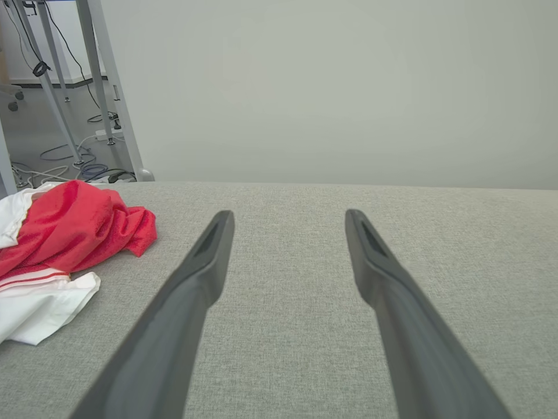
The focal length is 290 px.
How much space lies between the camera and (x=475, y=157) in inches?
25.50

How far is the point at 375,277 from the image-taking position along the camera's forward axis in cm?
7.8

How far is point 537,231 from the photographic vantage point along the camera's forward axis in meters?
0.363

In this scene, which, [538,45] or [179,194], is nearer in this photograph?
[179,194]

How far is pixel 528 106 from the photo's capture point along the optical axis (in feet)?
1.872

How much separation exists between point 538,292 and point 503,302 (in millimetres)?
47

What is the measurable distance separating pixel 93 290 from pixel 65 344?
48mm

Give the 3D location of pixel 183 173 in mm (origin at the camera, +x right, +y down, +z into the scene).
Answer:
(-256, -97, 753)

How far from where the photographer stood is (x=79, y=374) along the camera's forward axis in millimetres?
215

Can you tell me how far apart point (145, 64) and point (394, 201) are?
578mm

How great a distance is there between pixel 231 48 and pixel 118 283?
493mm

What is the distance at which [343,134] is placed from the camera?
0.647 metres

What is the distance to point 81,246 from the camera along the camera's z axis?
0.268 metres

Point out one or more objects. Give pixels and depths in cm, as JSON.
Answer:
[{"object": "garment", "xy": [17, 256], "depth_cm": 24.9}]

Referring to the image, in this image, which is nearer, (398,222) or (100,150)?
(398,222)

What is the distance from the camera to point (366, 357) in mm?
227

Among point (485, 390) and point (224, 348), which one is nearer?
point (485, 390)

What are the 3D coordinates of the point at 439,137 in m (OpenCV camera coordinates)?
(0.359, -0.162, 0.630)
